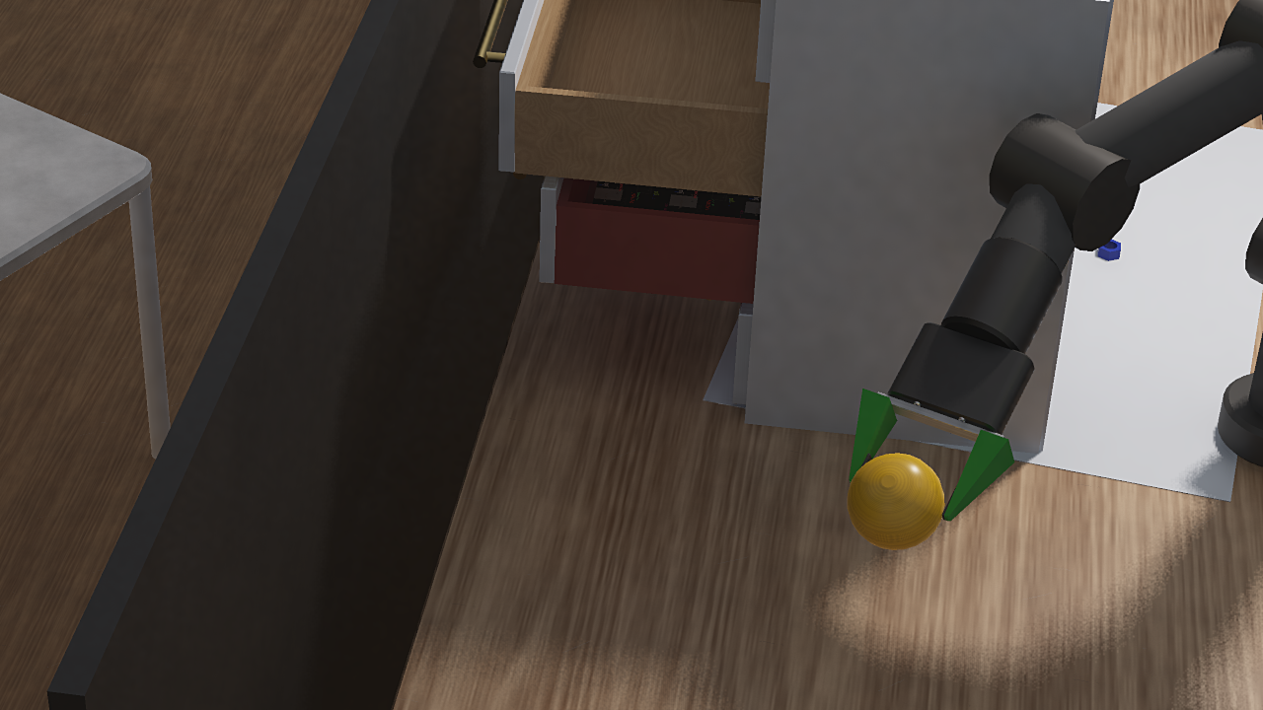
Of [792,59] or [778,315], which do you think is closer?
[792,59]

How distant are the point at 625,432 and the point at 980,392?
1.338ft

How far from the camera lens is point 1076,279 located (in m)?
2.359

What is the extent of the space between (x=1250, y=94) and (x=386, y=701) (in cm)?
89.4

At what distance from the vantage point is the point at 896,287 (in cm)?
207.8

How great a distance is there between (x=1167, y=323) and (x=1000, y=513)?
315 mm

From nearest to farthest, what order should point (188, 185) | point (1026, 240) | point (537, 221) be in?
point (1026, 240)
point (537, 221)
point (188, 185)

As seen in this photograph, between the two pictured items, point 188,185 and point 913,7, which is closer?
point 913,7

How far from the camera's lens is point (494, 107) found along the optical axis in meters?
2.502

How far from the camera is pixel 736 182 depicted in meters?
2.058

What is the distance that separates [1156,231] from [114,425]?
1740 millimetres

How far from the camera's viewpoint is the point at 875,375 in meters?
2.129

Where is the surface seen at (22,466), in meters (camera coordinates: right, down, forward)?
(-0.819, 0.150, 3.604)

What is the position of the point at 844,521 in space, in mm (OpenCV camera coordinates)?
(165, 129, 2078)

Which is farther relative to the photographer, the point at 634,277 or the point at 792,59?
the point at 634,277

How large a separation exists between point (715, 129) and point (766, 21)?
103 mm

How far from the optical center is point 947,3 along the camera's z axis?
1.930m

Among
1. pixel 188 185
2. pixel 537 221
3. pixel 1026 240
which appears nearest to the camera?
pixel 1026 240

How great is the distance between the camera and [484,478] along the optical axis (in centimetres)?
210.6

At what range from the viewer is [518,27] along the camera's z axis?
2080 millimetres

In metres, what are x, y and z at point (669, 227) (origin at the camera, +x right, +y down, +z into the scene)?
(0.030, -0.100, 2.089)

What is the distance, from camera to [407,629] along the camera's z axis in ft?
7.683

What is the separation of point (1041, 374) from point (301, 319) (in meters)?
0.632
